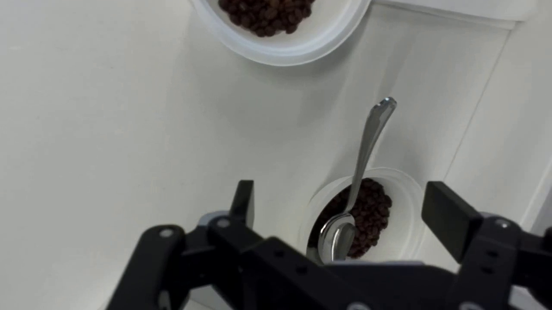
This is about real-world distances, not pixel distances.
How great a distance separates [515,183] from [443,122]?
10.0cm

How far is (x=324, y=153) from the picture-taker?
0.332 m

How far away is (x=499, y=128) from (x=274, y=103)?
0.271m

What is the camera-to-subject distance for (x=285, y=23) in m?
0.266

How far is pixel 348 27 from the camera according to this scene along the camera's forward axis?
24.6 centimetres

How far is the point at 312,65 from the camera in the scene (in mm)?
299

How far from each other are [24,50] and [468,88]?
0.440 m

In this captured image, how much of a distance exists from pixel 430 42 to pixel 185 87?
0.266 meters

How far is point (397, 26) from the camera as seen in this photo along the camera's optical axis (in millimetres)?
324

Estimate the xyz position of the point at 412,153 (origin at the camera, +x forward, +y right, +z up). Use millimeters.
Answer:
(381, 162, 4)

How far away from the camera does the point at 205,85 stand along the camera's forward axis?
267 mm

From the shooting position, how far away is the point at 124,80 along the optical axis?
24.2 cm

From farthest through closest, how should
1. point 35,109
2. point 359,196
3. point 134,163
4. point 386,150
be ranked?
point 386,150 > point 359,196 > point 134,163 > point 35,109

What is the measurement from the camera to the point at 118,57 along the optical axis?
0.776 feet

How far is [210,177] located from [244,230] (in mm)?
186

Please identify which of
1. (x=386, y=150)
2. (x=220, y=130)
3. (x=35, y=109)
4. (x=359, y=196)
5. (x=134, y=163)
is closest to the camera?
(x=35, y=109)

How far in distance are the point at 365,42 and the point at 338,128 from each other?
89mm

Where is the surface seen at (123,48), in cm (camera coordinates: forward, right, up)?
(23.6, -11.6, 8.1)

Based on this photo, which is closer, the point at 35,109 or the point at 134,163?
the point at 35,109

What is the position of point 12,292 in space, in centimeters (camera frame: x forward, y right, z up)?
(25.0, -20.9, -10.7)

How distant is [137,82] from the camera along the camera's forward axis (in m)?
0.246

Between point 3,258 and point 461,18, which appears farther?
point 461,18

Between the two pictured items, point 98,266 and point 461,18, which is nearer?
point 98,266
